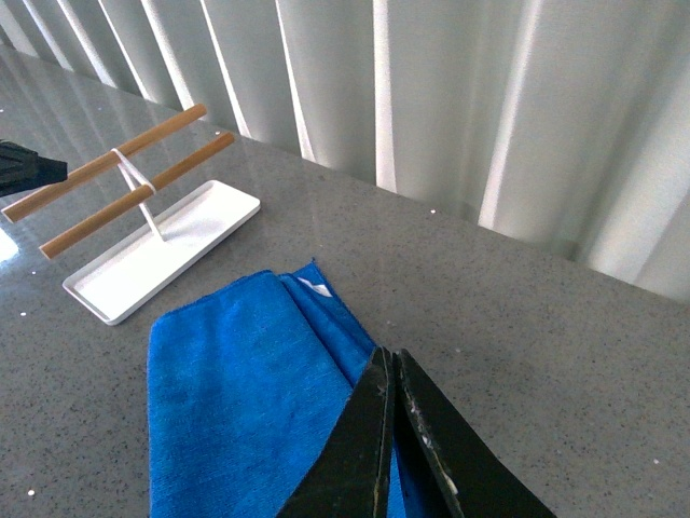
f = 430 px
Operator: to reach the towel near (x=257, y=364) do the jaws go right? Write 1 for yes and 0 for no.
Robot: 0
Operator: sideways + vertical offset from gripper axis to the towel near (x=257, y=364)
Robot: left 9.5 centimeters, down 22.7 centimeters
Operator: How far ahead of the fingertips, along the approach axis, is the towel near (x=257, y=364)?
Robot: approximately 24.0 centimeters
